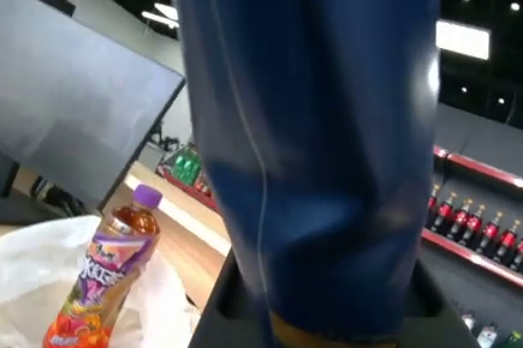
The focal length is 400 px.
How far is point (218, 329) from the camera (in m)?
0.076
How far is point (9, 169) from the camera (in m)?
0.786
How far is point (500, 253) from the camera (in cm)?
187.4
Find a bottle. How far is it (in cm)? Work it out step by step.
Location: (122, 247)
Endpoints: (83, 268), (129, 290)
Size in the image = √((129 - 83)² + (290 - 268)²) = 51 px
Actual size ≈ 5.4 cm
Distance = focal length × actual size / size in the image = 400 × 5.4 / 51 = 42.4 cm
